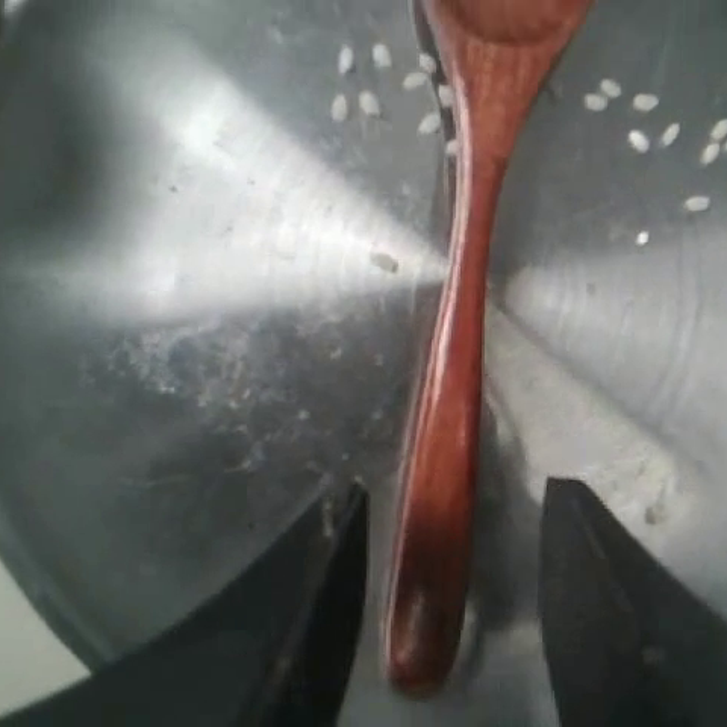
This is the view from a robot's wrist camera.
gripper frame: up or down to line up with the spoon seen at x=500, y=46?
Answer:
Up.
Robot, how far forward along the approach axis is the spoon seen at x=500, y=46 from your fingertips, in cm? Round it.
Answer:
5 cm.
